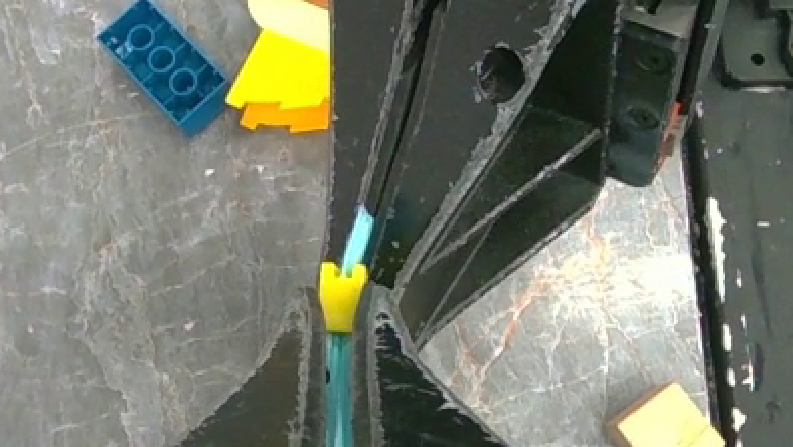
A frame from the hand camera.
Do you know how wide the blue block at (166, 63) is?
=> Approx. 1.2 inches
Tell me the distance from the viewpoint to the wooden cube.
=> Approx. 13.1 inches
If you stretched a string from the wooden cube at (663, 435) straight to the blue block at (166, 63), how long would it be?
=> Approx. 10.8 inches
